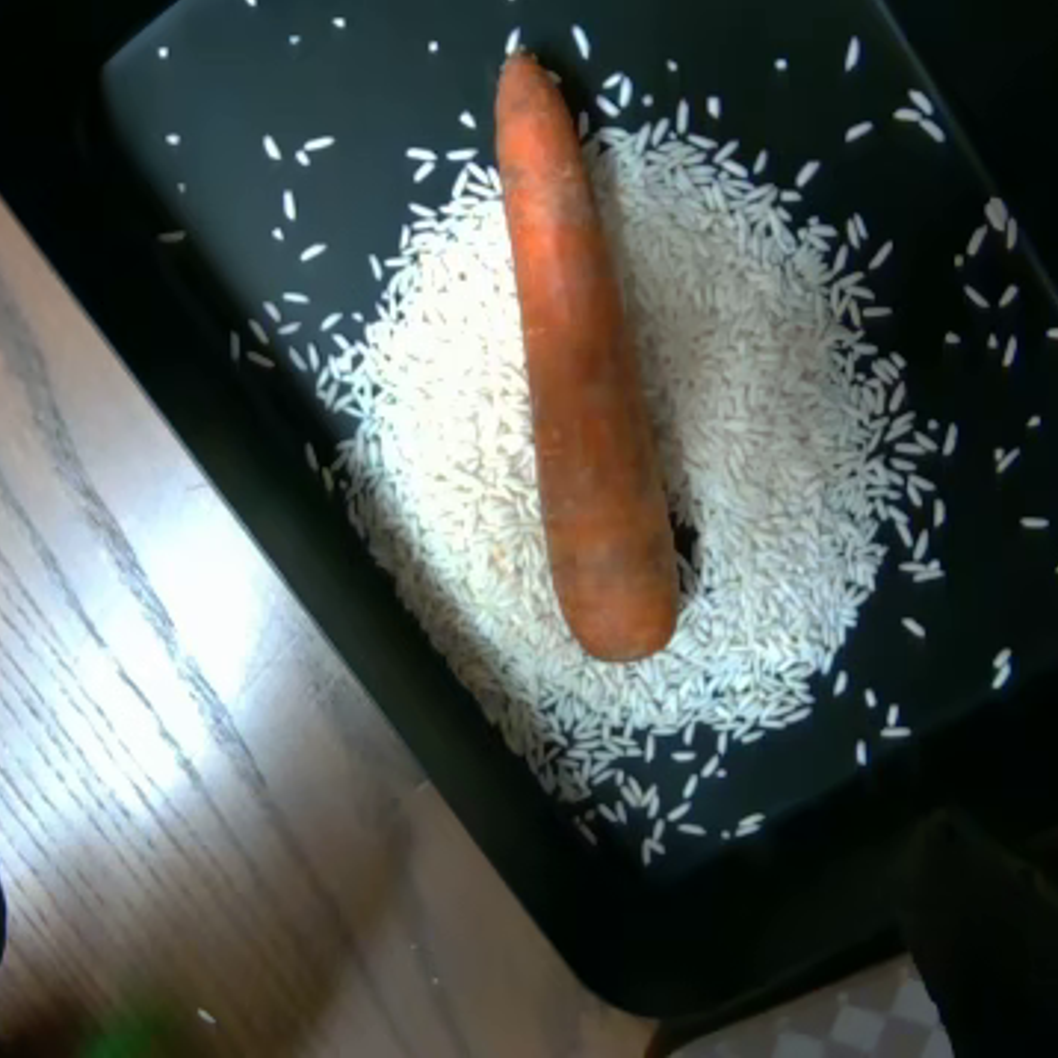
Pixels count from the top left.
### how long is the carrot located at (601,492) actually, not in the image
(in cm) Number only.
12.9

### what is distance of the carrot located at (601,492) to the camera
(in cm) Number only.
20.9

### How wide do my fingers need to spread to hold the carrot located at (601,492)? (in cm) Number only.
2.3

